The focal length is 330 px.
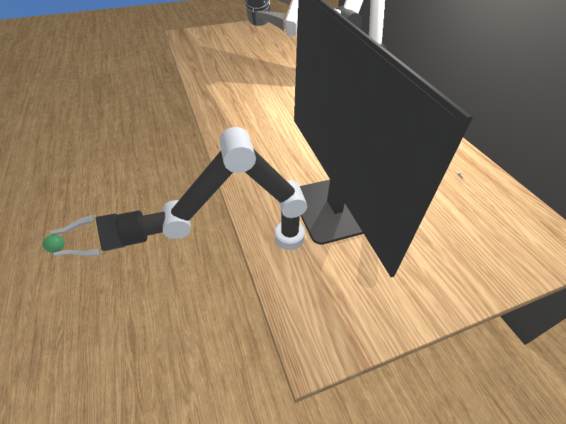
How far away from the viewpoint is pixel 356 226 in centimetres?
89.2

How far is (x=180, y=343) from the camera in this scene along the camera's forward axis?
1.415 metres

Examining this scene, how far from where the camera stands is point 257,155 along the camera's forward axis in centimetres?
64.1

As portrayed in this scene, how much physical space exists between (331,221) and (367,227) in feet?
0.621

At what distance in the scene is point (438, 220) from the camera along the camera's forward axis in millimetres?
920

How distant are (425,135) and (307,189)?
52.9 cm

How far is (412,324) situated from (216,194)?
1.508 meters

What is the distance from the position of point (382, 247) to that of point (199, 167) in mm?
1724

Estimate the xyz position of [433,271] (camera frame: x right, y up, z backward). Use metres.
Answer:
(0.369, -0.145, -0.812)

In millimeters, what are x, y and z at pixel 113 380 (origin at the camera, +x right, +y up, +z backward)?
(-675, -672, -1315)

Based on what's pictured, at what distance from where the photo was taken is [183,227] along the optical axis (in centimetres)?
72.6

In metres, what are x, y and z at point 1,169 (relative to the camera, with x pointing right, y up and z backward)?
(-1.835, 0.275, -2.155)

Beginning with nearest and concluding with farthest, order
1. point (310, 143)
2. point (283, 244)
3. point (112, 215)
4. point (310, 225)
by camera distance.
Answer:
point (112, 215)
point (283, 244)
point (310, 225)
point (310, 143)

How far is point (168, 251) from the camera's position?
173.1 cm

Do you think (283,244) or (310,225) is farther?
(310,225)

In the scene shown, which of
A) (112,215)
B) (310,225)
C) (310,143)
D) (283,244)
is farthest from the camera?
(310,143)

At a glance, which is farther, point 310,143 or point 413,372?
point 413,372

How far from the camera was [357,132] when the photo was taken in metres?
0.667

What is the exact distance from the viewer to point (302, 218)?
0.913 metres

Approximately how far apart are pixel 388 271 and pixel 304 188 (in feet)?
1.308

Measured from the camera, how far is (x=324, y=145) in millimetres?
852

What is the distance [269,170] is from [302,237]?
0.240 metres
